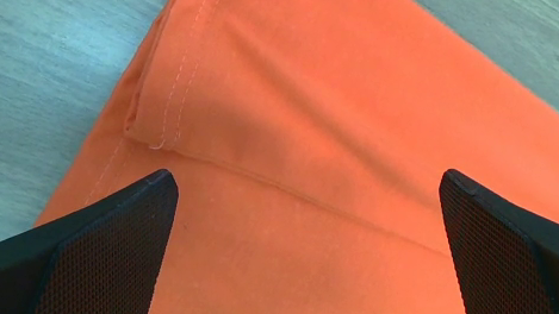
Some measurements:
**Measure the gap from the fingertips to the fabric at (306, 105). Measure in metres. Reply in plain English.**
The straight-line distance between the gripper tips and the fabric is 0.078 meters.

